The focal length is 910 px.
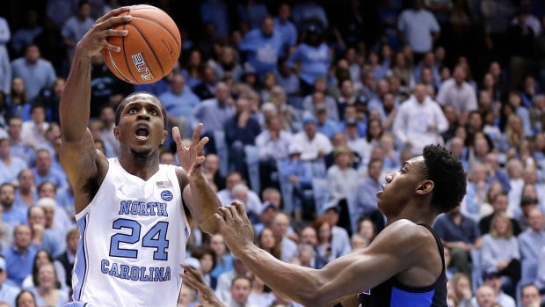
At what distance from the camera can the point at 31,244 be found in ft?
31.5

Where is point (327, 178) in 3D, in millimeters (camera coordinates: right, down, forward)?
(742, 333, 12305)

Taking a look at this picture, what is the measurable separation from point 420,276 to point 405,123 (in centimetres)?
1006

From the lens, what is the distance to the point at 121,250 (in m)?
4.95

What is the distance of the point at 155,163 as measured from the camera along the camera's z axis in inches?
208

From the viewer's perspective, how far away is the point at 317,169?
41.5ft

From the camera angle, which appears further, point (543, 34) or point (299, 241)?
point (543, 34)

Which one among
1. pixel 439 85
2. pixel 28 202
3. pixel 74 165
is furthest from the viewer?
pixel 439 85

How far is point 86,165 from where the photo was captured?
4.97 meters

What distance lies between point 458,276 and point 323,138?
351 centimetres

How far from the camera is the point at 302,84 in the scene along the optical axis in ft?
50.2

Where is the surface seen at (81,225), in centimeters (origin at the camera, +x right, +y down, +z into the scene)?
(-106, 40, 506)

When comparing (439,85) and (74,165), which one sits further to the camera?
(439,85)

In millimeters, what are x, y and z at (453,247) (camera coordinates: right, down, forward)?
(2207, 1149, 11125)

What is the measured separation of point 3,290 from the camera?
29.2ft

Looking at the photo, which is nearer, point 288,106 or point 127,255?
point 127,255

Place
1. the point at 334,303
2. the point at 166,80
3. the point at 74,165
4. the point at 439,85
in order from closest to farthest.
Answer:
the point at 334,303, the point at 74,165, the point at 166,80, the point at 439,85

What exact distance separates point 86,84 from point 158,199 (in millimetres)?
767

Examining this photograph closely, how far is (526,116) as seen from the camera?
51.2 ft

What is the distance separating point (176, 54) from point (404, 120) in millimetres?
9218

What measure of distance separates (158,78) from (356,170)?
7.59 m

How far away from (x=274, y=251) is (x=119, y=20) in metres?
5.57

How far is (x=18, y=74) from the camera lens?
12820mm
